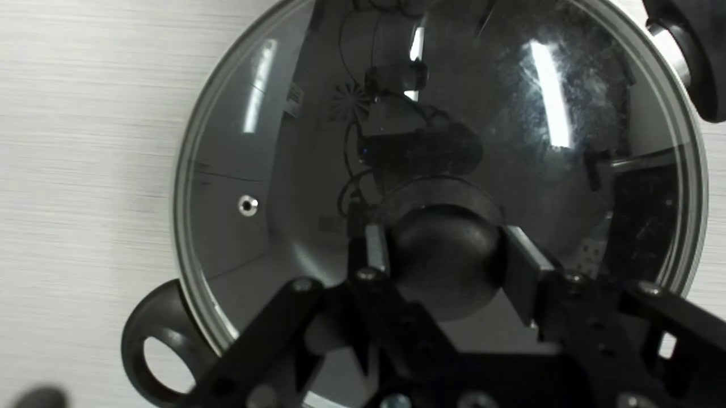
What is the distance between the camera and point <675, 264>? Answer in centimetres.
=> 19.9 cm
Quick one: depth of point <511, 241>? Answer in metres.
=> 0.153 m
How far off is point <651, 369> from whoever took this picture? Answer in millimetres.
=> 118 mm
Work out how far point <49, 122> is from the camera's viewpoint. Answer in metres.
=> 0.318 m
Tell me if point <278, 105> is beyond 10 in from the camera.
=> Nope
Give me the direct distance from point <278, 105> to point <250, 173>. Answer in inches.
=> 1.4 in
